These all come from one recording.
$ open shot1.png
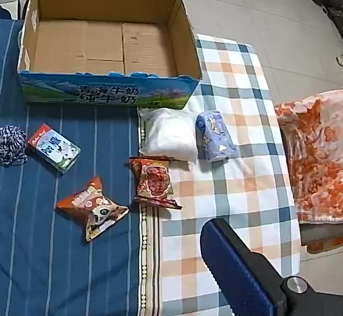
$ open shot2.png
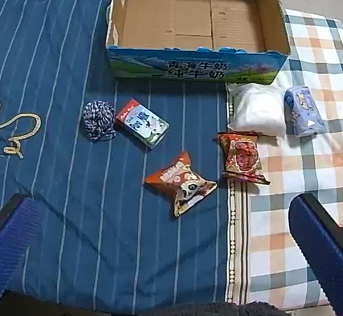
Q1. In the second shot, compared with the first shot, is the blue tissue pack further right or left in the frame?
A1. Right

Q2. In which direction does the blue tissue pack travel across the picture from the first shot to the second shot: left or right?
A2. Right

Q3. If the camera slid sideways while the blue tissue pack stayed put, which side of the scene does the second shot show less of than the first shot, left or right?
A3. Right

